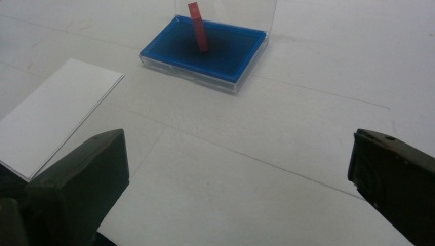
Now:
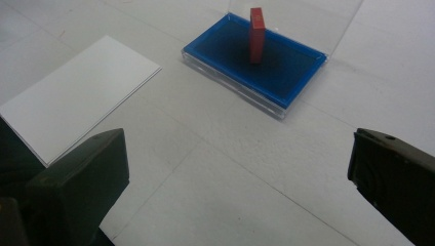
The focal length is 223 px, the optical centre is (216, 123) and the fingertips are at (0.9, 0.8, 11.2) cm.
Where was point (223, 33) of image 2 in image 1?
[173, 33]
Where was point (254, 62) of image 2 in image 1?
[203, 50]
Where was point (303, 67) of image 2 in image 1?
[247, 46]
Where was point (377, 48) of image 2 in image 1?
[309, 18]
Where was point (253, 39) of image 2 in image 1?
[196, 30]
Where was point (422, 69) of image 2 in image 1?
[349, 27]
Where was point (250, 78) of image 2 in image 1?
[202, 65]
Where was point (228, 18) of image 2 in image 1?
[177, 20]
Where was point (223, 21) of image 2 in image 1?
[172, 23]
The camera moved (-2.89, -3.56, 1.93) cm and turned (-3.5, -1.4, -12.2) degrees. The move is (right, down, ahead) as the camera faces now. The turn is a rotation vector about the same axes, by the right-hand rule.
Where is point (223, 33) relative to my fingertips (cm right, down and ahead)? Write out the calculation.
Same point in image 1: (173, 33)
Lens distortion: small
Without the rotation = (173, 33) rotated by (3.5, 1.4, 12.2) degrees = (199, 10)
Shift in x = 199 - 223 = -24 px
Pixels from centre = 199 - 216 = -17 px
Depth = (focal length × move right - pixels from centre × move ahead) / shift = (223 × (-2.89) - (-17) × 1.93) / (-24) = (-644.47 - (-32.81)) / (-24) = -611.66 / (-24) = 25.5 cm
Right of the camera = (x - centre x) × depth / focal length = (223 - 216) × 25.5 / 223 = 0.8 cm
Down from the camera = (y - centre y) × depth / focal length = (33 - 123) × 25.5 / 223 = -10.3 cm
Offset = (right, down, depth) - fingertips = (0.8, -10.3, 25.5) - (0.9, 0.8, 11.2) = (-0.1, -11.1, 14.3) cm
Between the fingers? no
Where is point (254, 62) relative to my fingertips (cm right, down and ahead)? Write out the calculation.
Same point in image 1: (203, 50)
Lens distortion: small
Without the rotation = (203, 50) rotated by (3.5, 1.4, 12.2) degrees = (226, 34)
Shift in x = 226 - 254 = -28 px
Pixels from centre = 226 - 216 = 10 px
Depth = (focal length × move right - pixels from centre × move ahead) / shift = (223 × (-2.89) - 10 × 1.93) / (-28) = (-644.47 - 19.3) / (-28) = -663.77 / (-28) = 23.7 cm
Right of the camera = (x - centre x) × depth / focal length = (254 - 216) × 23.7 / 223 = 4.0 cm
Down from the camera = (y - centre y) × depth / focal length = (62 - 123) × 23.7 / 223 = -6.5 cm
Offset = (right, down, depth) - fingertips = (4.0, -6.5, 23.7) - (0.9, 0.8, 11.2) = (3.1, -7.3, 12.5) cm
Between the fingers? no
